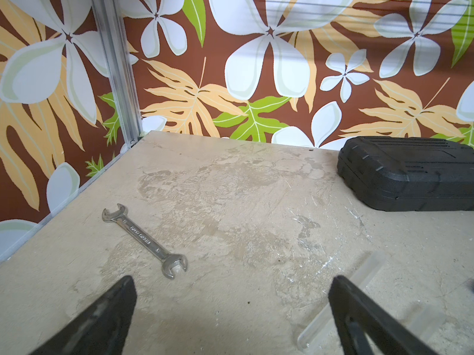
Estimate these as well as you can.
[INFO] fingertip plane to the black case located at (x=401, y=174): 0.19 meters
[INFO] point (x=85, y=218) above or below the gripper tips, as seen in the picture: above
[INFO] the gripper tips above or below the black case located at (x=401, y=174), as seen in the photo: below
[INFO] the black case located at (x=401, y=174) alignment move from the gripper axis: right: 0.24 meters, down: 0.04 meters
